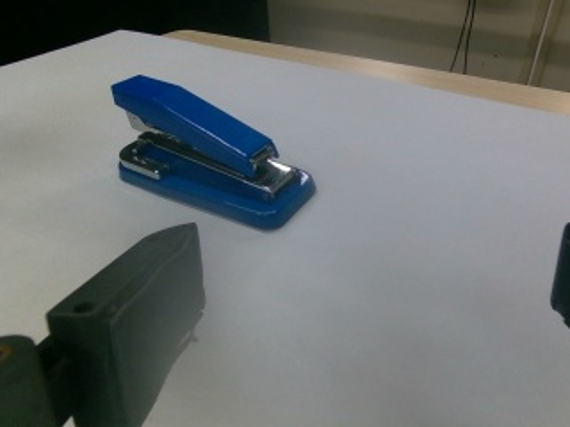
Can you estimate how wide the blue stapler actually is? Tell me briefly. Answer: About 5.8 cm across.
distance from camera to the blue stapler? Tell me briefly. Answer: It's about 23.2 cm away.
